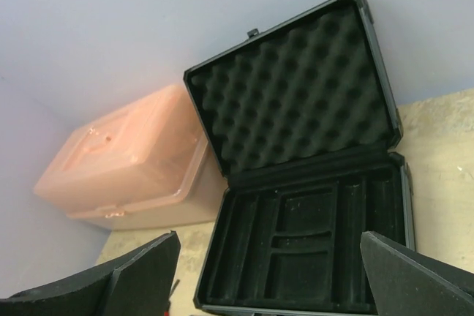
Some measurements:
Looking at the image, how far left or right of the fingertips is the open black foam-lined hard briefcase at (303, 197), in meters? right by 0.053 m
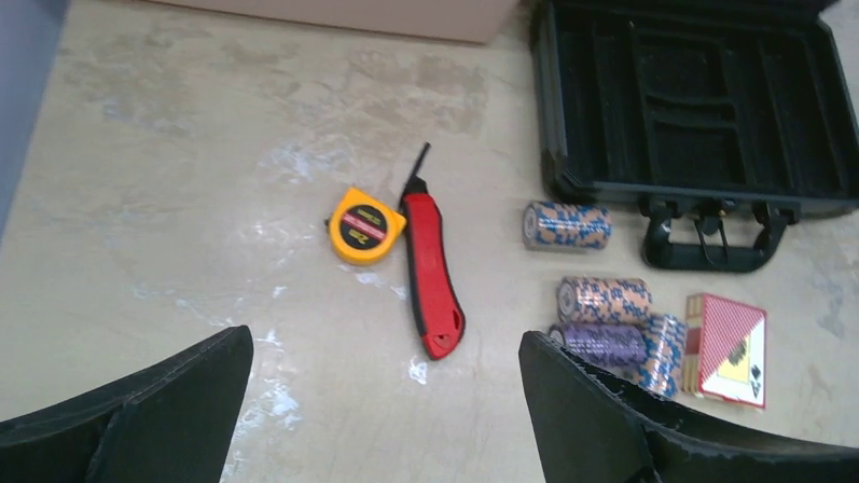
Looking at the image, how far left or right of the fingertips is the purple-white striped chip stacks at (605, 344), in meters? right by 0.166 m
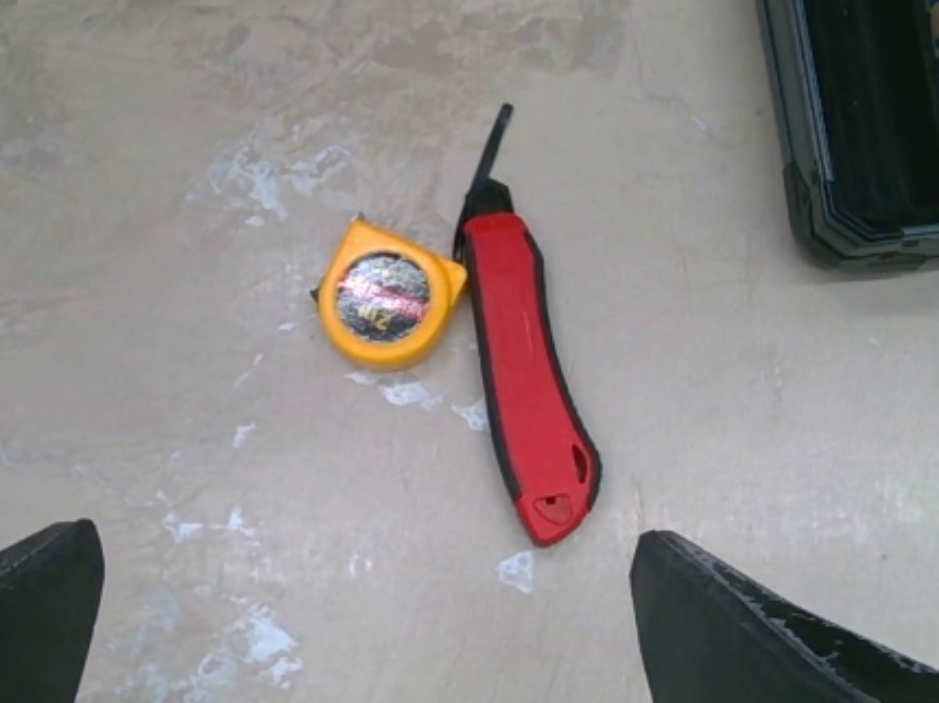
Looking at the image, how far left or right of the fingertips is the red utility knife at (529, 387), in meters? right by 0.056 m
